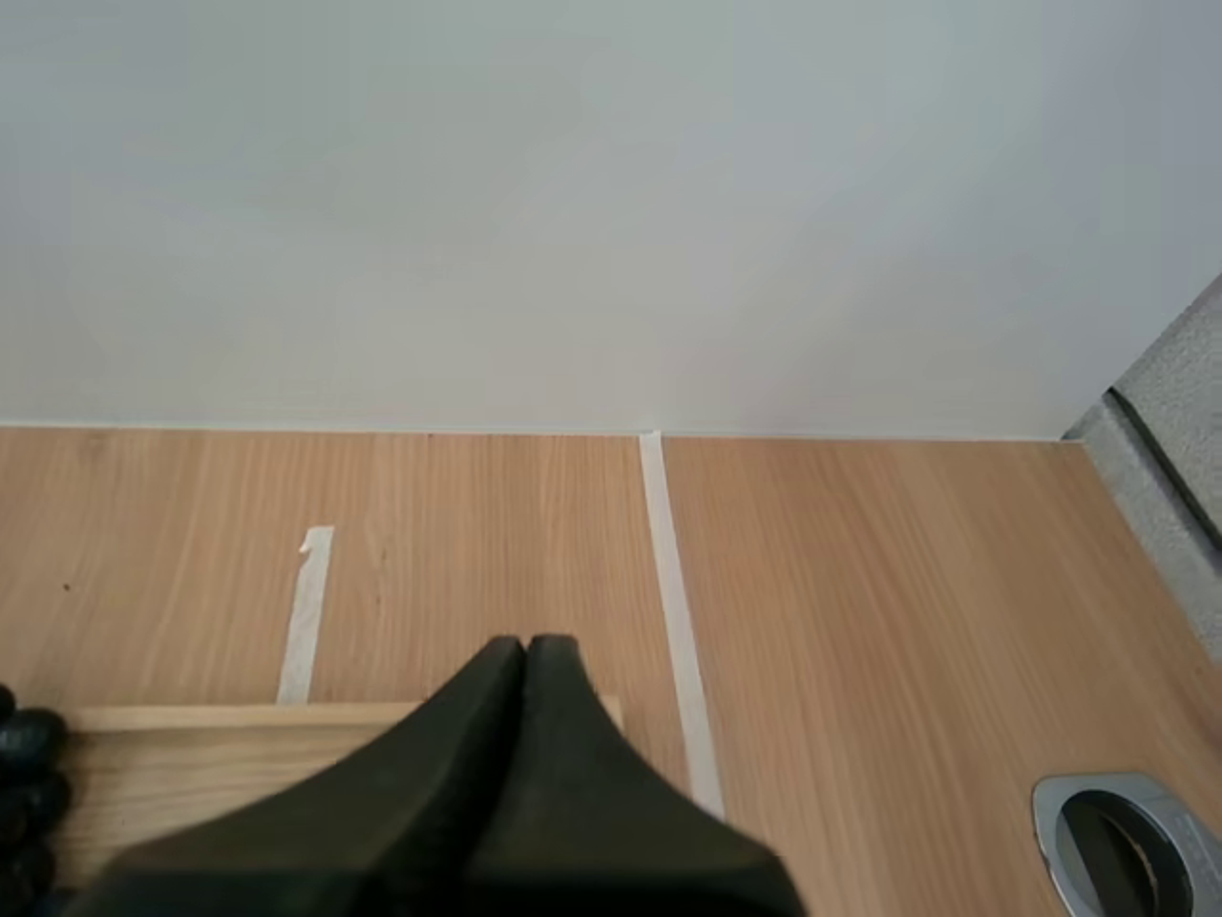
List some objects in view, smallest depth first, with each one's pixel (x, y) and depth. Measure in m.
black round object: [35, 864]; 0.232 m
black round object: [48, 797]; 0.242 m
wooden tray: [136, 774]; 0.266 m
white tape strip: [705, 786]; 0.299 m
white tape strip: [294, 684]; 0.301 m

